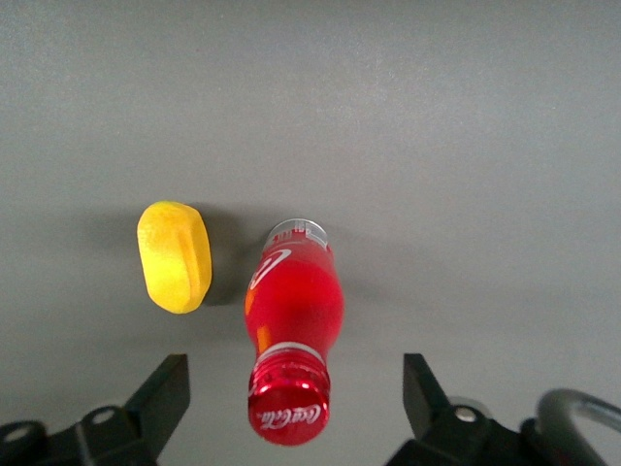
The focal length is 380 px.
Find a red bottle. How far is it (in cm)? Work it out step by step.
Pixel: (294, 298)
Opposite edges: (248, 332), (339, 332)
Span in the image = 339 - 248 = 91 px
True span ~ 4.0 cm
Depth = focal length * true span / span in the image = 380 * 4.0 / 91 = 16.7 cm
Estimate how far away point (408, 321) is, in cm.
31.2
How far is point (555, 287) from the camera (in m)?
0.31
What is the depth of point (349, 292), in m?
0.30
